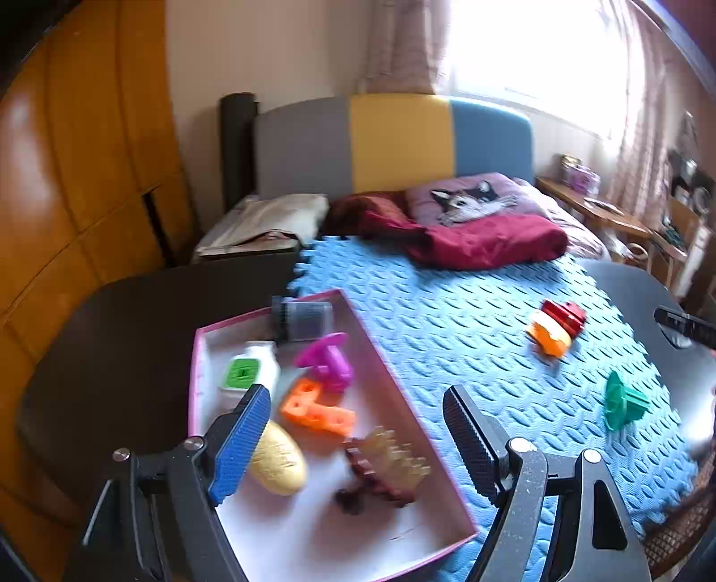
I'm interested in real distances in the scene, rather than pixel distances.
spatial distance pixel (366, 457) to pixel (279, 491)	75mm
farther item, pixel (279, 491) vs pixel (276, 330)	Pixel (276, 330)
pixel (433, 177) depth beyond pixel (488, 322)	574mm
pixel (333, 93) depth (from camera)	923mm
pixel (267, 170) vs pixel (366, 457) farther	Pixel (267, 170)
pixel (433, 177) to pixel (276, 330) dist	889mm
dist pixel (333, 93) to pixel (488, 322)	1175mm
